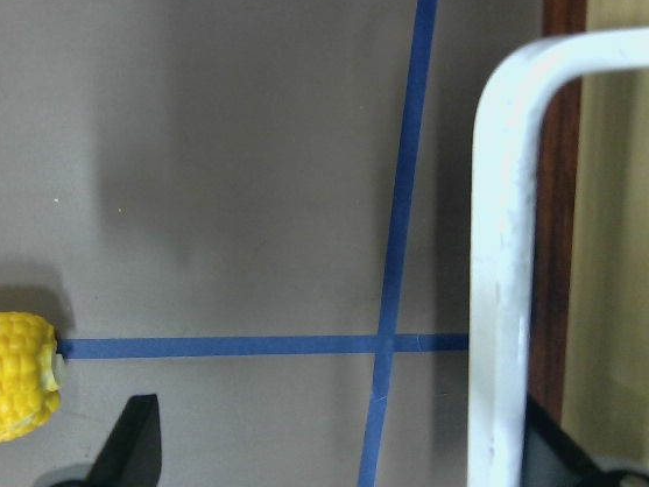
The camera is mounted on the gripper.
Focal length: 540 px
(1) Are the gripper fingertips closer than 0.2 m to the white handle seen at <503, 266>? Return a boolean.
Solution: true
